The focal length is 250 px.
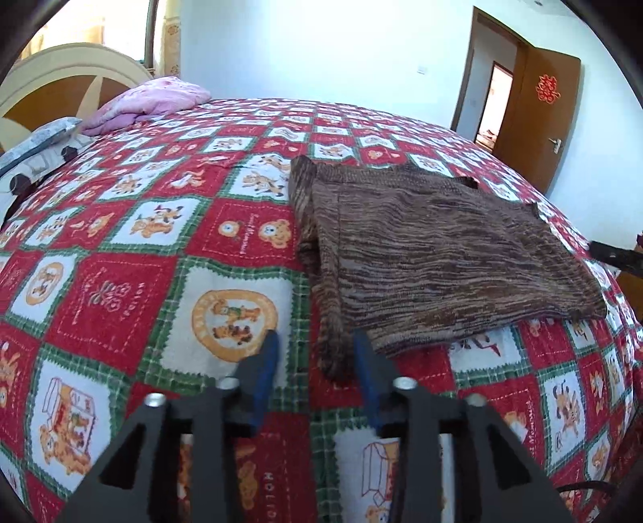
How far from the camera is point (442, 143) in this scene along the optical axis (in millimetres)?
664

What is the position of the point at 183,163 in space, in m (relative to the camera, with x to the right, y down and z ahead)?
(-0.192, -0.161, 0.296)

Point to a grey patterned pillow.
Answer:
[36, 145]

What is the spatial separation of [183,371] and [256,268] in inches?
3.36

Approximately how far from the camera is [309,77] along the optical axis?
1583 mm

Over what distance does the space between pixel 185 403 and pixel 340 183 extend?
0.817ft

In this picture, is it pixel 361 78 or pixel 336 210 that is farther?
pixel 361 78

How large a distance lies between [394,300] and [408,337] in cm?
2.9

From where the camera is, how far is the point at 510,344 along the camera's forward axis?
13.4cm

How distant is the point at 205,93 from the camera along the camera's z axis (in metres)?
0.95

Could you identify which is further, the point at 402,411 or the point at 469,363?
the point at 469,363

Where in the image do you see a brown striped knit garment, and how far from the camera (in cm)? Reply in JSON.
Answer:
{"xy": [434, 254], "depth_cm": 19.1}

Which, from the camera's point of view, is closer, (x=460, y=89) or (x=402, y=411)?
(x=402, y=411)

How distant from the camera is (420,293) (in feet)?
0.53

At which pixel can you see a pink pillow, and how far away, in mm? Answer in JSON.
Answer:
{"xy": [153, 101], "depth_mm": 646}

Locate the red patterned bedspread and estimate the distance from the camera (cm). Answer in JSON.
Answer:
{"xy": [133, 250], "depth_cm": 15.6}

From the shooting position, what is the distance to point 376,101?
1729 mm

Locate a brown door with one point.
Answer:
[539,117]

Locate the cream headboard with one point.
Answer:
(72,68)

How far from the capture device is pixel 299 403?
106 mm

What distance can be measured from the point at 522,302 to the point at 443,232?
104 mm

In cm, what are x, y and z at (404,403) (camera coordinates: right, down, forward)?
(3.0, 4.3, 6.9)

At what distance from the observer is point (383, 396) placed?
7.2 cm
